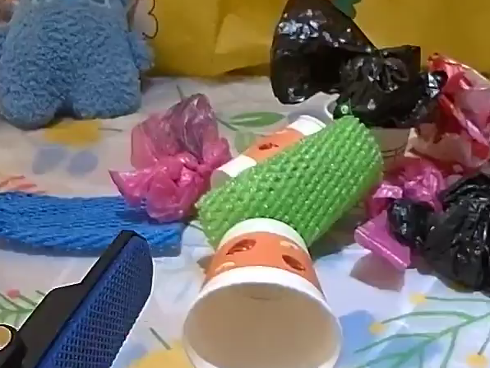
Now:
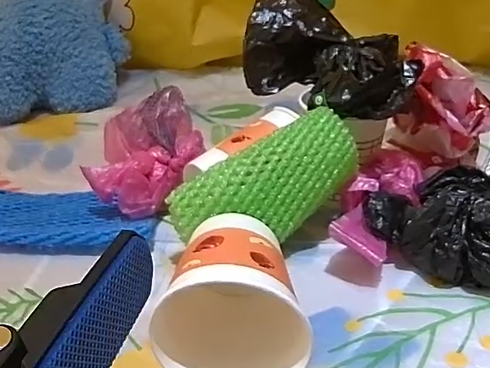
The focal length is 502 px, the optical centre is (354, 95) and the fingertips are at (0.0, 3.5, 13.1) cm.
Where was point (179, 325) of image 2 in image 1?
[212, 326]
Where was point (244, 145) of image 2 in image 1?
[272, 152]
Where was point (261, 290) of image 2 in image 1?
[293, 291]
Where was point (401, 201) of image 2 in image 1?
[424, 208]
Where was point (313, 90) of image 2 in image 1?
[339, 100]
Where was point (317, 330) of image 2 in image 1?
[345, 331]
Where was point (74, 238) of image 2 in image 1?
[101, 240]
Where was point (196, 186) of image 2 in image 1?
[226, 191]
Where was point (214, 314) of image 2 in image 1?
[246, 316]
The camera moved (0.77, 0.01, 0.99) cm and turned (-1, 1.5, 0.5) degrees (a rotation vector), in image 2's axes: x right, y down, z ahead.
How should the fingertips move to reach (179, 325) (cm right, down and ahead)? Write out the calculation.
Match in image 1: (212, 326)
Lens distortion: too large to triangulate
Estimated depth ≈ 18.8 cm
Right of the camera ≈ -7.4 cm
Down from the camera ≈ 9.8 cm
From the fingertips = (right, down, depth) − fingertips = (-7.4, 9.8, 18.8) − (0.0, 3.5, 13.1) = (-7.4, 6.3, 5.7) cm
Would the fingertips close on that exact spot? no
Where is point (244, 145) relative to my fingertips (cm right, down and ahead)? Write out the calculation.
Match in image 1: (272, 152)
Lens distortion: small
Without the rotation = (272, 152) rotated by (1, -1.5, -0.5) degrees = (259, 144)
Disparity in x = 259 − 244 = 15 px
Pixels from centre = 259 − 354 = -95 px
Depth = (focal length × move right − pixels from centre × move ahead) / disparity = (502 × 0.77 − (-95) × 0.99) / 15 = (386.54 − (-94.05)) / 15 = 480.59 / 15 = 32.0 cm
Right of the camera ≈ -7.2 cm
Down from the camera ≈ 3.2 cm
From the fingertips = (right, down, depth) − fingertips = (-7.2, 3.2, 32.0) − (0.0, 3.5, 13.1) = (-7.2, -0.3, 18.9) cm
Would the fingertips close on that exact spot? no
